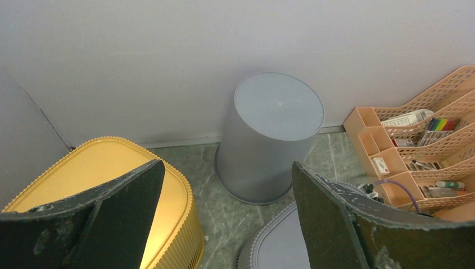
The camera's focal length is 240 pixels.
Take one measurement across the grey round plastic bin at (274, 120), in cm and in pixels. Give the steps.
True size ≈ 33.7 cm
Edges: (237, 198), (292, 77)
Size in pixels = √((292 − 237)² + (198 − 77)²) = 133 px
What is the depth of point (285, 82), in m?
0.547
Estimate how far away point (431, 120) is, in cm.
75.9
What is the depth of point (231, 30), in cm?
48.5
